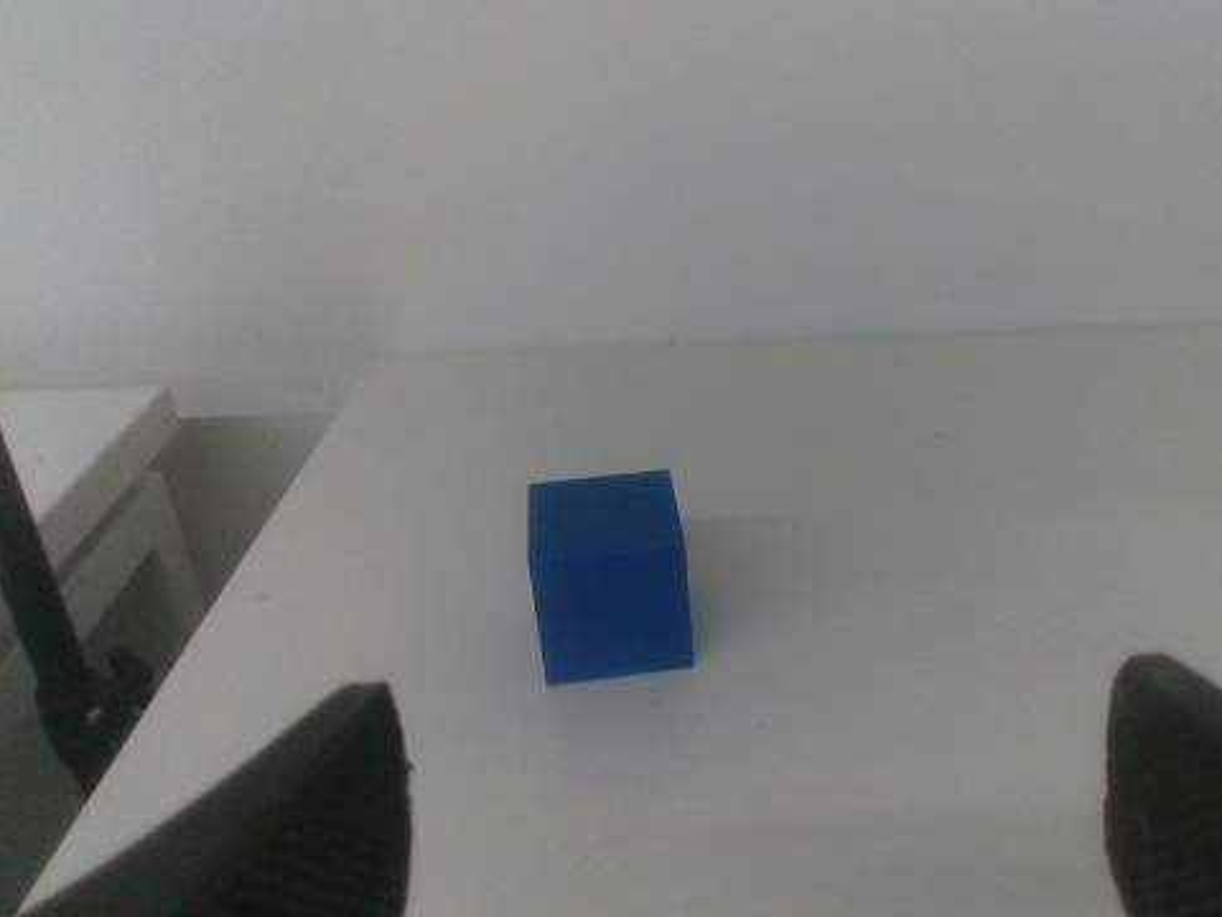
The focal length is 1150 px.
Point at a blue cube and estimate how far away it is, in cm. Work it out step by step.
Pixel: (609, 574)
Edges: (598, 478), (620, 676)
Size in the image = √((620 - 598)² + (676 - 478)²) = 199 px
Actual size ≈ 6.7 cm
Depth = focal length × actual size / size in the image = 1150 × 6.7 / 199 = 38.7 cm
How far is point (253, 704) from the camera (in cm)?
38.2
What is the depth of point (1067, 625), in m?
0.398
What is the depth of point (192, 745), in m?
0.366
